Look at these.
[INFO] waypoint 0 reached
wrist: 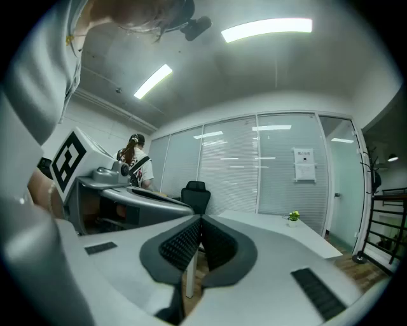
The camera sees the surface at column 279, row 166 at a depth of 1.17 m.
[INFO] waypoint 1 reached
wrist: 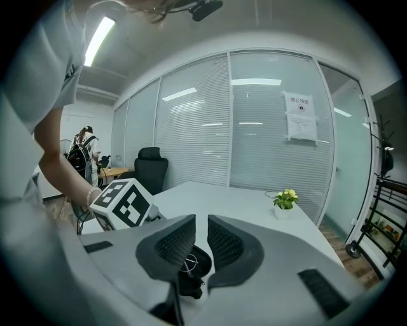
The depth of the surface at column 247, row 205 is 0.55 m.
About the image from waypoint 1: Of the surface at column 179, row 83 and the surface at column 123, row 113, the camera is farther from the surface at column 123, row 113.
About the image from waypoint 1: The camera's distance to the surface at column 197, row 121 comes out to 0.99 m.
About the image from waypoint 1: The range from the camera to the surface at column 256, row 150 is 0.81 m.
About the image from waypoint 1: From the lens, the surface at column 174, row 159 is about 1.16 m away.
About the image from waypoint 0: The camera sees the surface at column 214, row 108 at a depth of 1.95 m.
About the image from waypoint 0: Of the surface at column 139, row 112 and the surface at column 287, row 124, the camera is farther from the surface at column 139, row 112.
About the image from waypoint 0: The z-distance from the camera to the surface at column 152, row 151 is 2.75 m.
